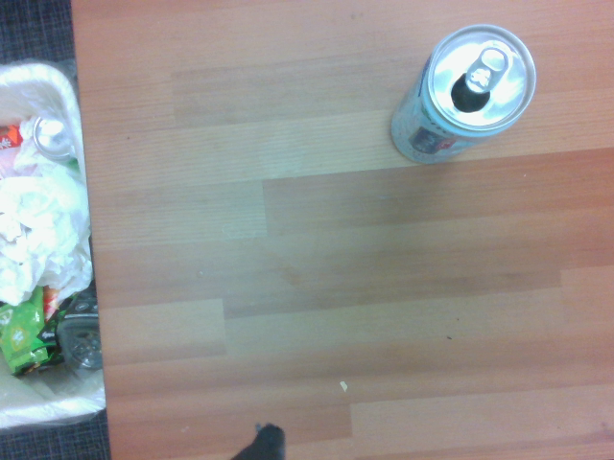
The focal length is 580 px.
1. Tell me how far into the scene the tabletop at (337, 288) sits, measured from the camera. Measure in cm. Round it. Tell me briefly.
Depth: 42 cm.
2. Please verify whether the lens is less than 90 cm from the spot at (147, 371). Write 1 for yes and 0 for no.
1
